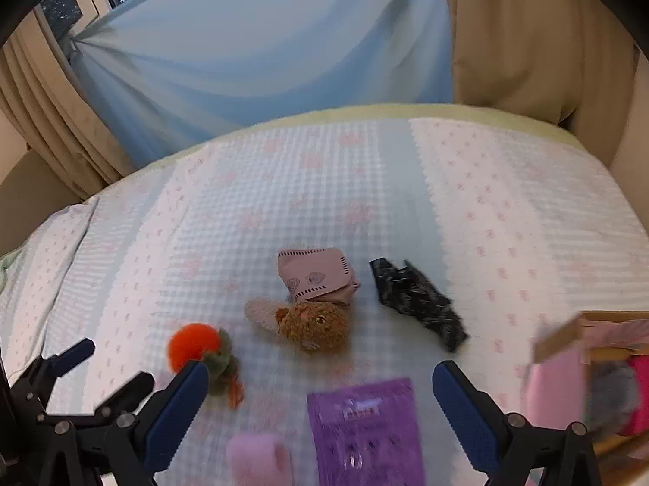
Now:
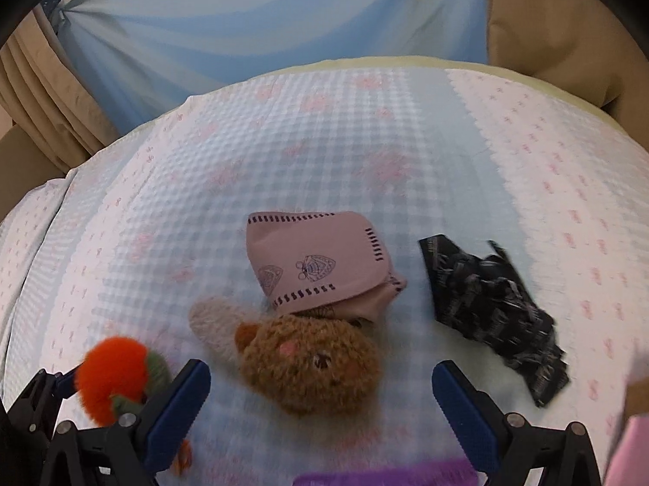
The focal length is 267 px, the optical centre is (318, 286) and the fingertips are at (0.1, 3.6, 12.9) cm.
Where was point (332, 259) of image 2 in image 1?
[324, 273]
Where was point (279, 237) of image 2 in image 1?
[296, 263]
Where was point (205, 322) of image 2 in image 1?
[255, 310]
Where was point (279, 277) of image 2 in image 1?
[298, 284]
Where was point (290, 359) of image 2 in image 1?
[306, 319]
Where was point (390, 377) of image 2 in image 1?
[357, 334]
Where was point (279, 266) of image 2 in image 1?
[297, 278]
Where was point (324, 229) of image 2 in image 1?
[319, 258]
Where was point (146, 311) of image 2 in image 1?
[205, 310]
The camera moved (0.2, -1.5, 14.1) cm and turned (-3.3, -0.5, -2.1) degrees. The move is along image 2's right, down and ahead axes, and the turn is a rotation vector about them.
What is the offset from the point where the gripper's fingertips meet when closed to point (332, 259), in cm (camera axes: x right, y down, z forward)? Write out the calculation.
Match in image 1: (324, 273)
Lens distortion: small
Corrected for the turn = (324, 273) rotated by (3.3, 0.5, 2.1) degrees = (327, 258)
Disparity in x = 327 - 332 = -5 px, too small to triangulate
Depth ~ 13.7 cm
Right of the camera = (x - centre x) * depth / focal length = (332 - 318) * 13.7 / 267 = 0.7 cm
Down from the camera = (y - centre y) * depth / focal length = (259 - 286) * 13.7 / 267 = -1.4 cm
From the fingertips = (right, down, depth) - fingertips = (0.7, -1.4, 13.7) - (0.1, 3.6, 12.9) = (0.6, -5.0, 0.8) cm
Would the fingertips close on that exact spot? no
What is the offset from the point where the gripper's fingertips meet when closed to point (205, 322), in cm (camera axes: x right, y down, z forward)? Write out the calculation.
Match in image 1: (255, 310)
Lens distortion: too large to triangulate
Depth ~ 16.6 cm
Right of the camera ~ -7.6 cm
Down from the camera ~ 2.4 cm
From the fingertips = (right, down, depth) - fingertips = (-7.6, 2.4, 16.6) - (0.1, 3.6, 12.9) = (-7.7, -1.2, 3.7) cm
Would the fingertips close on that exact spot? no
